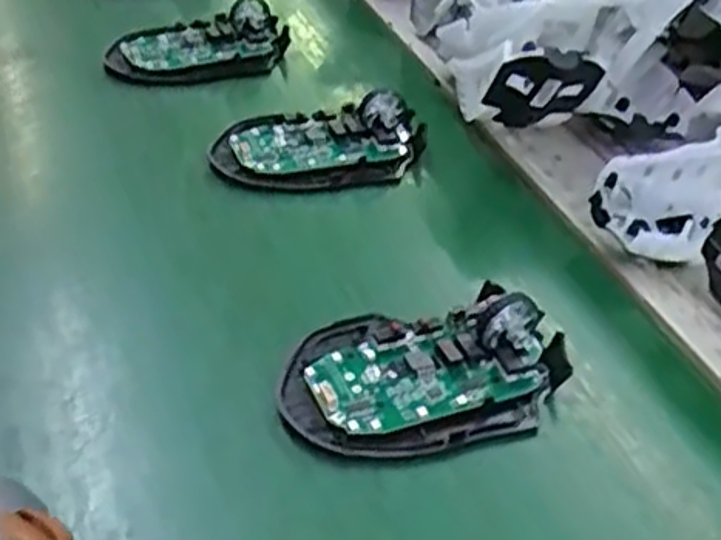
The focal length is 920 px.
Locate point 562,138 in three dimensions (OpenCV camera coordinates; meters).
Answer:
(0.114, -0.075, 0.524)

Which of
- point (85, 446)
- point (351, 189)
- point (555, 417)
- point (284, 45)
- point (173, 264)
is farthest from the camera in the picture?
point (284, 45)

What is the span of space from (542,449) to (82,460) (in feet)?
0.548

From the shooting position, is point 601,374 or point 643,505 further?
point 601,374

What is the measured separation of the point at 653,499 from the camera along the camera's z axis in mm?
336

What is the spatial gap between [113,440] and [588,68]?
291mm

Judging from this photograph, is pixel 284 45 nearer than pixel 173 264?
No

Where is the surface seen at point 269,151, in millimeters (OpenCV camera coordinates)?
(-46, -60, 467)

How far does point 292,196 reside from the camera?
1.494 feet

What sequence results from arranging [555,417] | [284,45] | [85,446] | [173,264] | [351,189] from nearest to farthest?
[85,446] → [555,417] → [173,264] → [351,189] → [284,45]

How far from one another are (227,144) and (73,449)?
20.2cm

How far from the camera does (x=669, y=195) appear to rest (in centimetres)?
46.0

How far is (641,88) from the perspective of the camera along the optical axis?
548mm

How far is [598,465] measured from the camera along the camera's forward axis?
0.344 meters

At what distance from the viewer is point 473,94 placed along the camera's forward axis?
0.502m

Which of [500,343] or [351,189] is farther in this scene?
[351,189]

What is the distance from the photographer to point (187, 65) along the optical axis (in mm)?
541

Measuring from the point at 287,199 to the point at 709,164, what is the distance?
20.9cm

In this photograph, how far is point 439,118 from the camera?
0.564m

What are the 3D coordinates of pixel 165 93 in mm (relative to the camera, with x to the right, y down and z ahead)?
(-111, -101, 526)

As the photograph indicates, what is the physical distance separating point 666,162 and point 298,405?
22.9 centimetres

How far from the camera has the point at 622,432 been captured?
13.91 inches

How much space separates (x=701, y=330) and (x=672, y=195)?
3.32 inches
